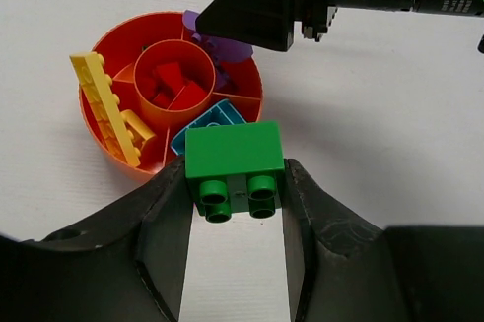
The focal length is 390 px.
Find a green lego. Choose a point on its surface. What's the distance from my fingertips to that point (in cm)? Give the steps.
Where the fingertips would meet: pixel (238, 164), depth ≈ 14.9 cm
Green lego: pixel (235, 161), depth ≈ 12.6 cm
Ahead = object depth − fingertip depth = 12.6 − 14.9 = -2.3 cm
Right of the fingertips ≈ 0.0 cm
Down from the fingertips ≈ -0.3 cm
Total distance = √(ahead² + right² + down²) = √((-2.3)² + 0.0² + (-0.3)²) = 2.3 cm
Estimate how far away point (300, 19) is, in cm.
26.8
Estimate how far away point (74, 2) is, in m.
0.430
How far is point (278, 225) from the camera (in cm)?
39.1
